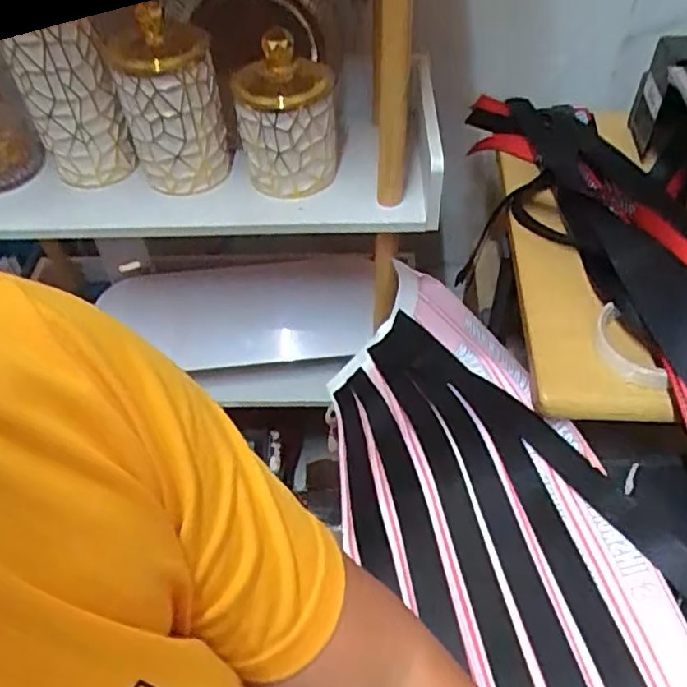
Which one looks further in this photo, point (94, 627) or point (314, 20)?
point (314, 20)

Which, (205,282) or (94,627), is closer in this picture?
(94,627)

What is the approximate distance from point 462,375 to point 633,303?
0.17 m

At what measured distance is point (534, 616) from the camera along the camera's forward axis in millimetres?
431

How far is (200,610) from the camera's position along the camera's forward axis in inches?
10.36

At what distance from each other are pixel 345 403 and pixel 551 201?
12.55 inches

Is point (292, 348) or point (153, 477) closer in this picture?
point (153, 477)

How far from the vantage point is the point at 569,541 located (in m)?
0.46

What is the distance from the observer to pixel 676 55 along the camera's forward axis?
2.109ft

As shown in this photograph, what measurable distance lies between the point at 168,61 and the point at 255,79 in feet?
0.32

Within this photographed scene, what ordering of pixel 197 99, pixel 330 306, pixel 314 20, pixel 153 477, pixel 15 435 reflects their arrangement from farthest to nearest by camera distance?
pixel 330 306 → pixel 314 20 → pixel 197 99 → pixel 153 477 → pixel 15 435

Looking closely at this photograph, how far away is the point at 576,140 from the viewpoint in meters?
0.71

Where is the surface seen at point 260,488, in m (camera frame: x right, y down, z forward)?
(-0.037, 0.065, 0.285)

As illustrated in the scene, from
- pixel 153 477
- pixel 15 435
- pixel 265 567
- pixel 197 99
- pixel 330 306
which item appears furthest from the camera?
pixel 330 306

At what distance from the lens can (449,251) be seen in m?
1.17

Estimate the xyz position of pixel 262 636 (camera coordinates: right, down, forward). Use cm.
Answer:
(-3.5, 12.6, 27.5)

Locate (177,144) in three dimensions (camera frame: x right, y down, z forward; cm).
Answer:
(-18.2, -21.9, 70.3)

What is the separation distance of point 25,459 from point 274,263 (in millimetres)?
841

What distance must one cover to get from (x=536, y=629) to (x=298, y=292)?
0.70 metres

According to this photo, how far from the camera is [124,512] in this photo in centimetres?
22.0

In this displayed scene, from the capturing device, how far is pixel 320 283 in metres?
1.00

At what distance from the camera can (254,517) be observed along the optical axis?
0.908 ft

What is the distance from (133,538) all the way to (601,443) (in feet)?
1.33
